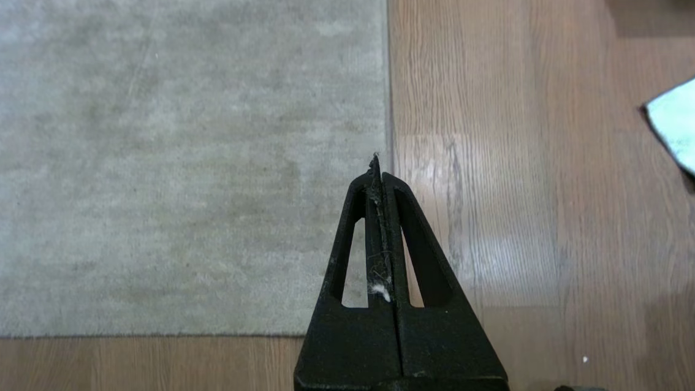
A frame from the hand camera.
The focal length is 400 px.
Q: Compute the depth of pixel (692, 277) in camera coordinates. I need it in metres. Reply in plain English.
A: Along the camera's viewing axis, pixel (692, 277) is 0.646 m out.
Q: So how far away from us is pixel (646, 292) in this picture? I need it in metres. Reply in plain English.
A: Pixel (646, 292) appears at a camera distance of 0.642 m.
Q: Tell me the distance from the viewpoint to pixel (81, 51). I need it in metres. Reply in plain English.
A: Pixel (81, 51) is at a depth of 0.734 m.
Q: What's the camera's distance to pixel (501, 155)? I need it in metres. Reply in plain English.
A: Along the camera's viewing axis, pixel (501, 155) is 0.693 m out.
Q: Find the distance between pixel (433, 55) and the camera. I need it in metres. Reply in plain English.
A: The photo places pixel (433, 55) at a depth of 0.735 m.
